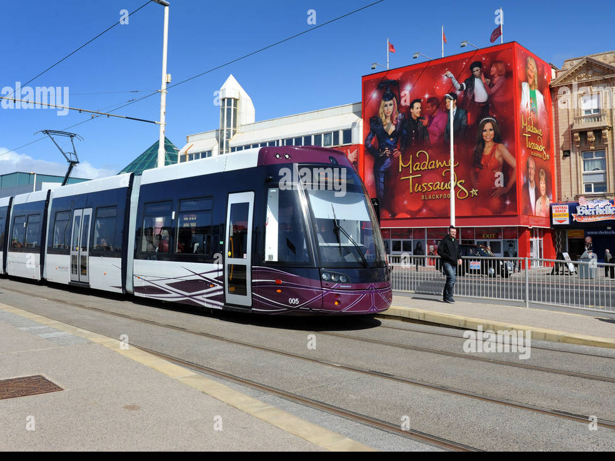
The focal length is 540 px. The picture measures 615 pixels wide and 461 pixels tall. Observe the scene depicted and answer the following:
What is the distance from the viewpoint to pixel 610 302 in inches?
454

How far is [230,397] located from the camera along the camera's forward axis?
528 cm

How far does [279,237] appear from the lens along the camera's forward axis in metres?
9.82

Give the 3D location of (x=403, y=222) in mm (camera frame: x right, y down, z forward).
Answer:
(7069, -590, 39411)

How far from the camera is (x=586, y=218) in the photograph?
3483 cm

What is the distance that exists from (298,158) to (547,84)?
3409 centimetres

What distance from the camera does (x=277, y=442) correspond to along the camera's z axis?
4104 mm

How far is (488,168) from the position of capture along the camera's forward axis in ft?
116

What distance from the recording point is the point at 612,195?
112ft

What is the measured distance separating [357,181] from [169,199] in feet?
15.6

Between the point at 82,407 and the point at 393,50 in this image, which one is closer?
the point at 82,407

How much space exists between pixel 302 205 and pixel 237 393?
4.78 meters

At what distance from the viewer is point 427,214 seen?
1505 inches

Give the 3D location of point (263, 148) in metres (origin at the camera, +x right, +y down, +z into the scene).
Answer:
(-0.87, -1.61, 10.52)

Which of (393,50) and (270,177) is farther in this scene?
(393,50)

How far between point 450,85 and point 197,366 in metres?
34.7

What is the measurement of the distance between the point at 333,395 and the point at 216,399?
4.23 ft

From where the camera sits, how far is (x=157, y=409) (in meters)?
4.84

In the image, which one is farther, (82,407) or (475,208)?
(475,208)

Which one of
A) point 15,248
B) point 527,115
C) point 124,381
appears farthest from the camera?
point 527,115

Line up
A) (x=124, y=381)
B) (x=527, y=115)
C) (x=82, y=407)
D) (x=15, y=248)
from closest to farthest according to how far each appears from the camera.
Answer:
(x=82, y=407) < (x=124, y=381) < (x=15, y=248) < (x=527, y=115)

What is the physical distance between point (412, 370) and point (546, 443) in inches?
106

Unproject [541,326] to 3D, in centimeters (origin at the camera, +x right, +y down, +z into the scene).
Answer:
(443, 181, 1017)
